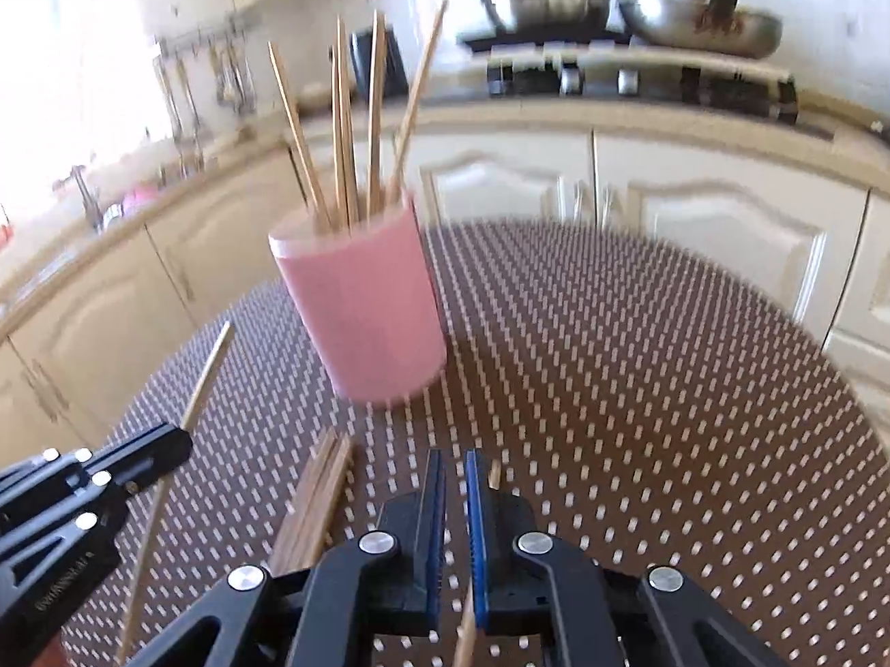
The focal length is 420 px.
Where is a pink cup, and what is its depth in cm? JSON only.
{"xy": [359, 287], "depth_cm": 20.8}
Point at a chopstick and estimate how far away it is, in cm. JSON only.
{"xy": [432, 41], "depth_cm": 18.4}
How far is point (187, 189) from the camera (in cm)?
78.9
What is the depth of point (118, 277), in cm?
71.4
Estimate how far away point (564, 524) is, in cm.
17.7
